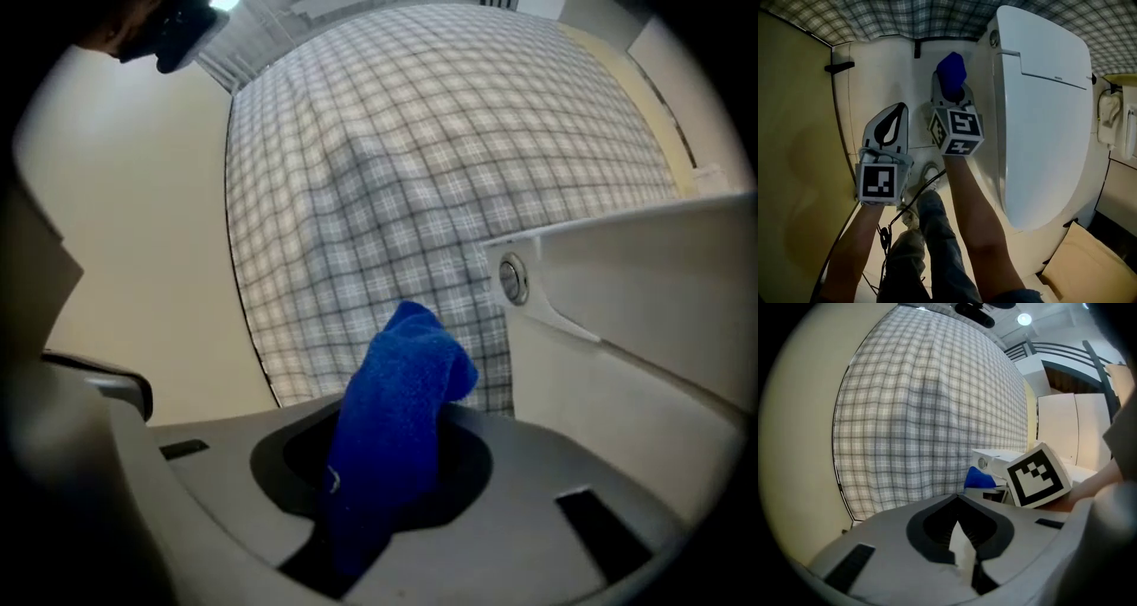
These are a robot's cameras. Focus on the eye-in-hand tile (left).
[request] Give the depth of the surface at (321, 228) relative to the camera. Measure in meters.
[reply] 0.398 meters
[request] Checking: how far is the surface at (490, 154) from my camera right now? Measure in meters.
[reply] 0.284 meters
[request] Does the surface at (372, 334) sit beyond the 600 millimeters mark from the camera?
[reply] nope
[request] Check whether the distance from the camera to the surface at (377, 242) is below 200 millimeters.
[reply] nope
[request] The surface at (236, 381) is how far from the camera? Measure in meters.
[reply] 0.459 meters
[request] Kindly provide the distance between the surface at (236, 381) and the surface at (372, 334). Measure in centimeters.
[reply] 48.5 centimeters
